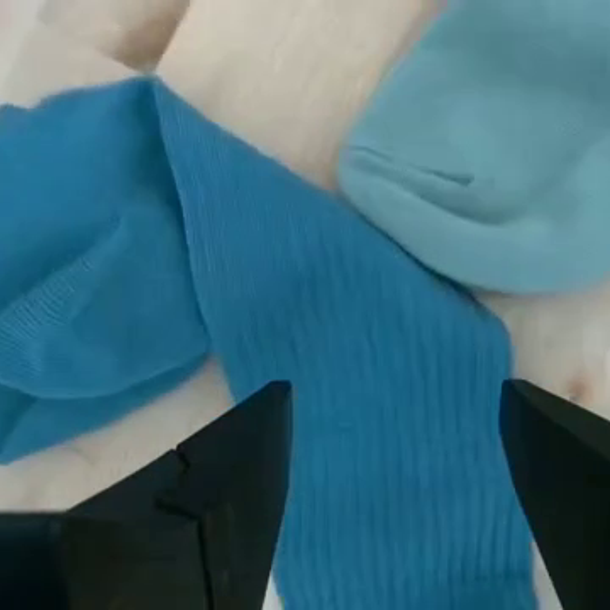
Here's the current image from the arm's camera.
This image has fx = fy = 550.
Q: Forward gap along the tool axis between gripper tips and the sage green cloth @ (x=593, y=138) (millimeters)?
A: 62 millimeters
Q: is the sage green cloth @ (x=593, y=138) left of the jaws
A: nope
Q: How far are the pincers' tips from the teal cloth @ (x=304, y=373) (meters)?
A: 0.047 meters
